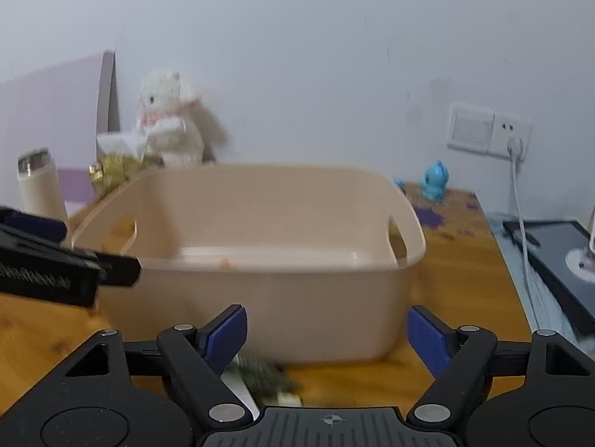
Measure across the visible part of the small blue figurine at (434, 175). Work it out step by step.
Actual span: about 7.5 cm
Opposite edges: (429, 200), (438, 161)
Span in pixels = sqrt((438 - 429)^2 + (200 - 161)^2) = 40 px
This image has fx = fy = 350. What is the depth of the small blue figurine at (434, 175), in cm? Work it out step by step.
Depth = focal length * actual span / span in pixels = 350 * 7.5 / 40 = 65.6 cm
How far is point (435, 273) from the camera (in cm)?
43.0
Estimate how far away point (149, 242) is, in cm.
37.9
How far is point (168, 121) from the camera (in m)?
0.605
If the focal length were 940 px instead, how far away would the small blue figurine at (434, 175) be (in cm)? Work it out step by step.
Depth = focal length * actual span / span in pixels = 940 * 7.5 / 40 = 176.2 cm
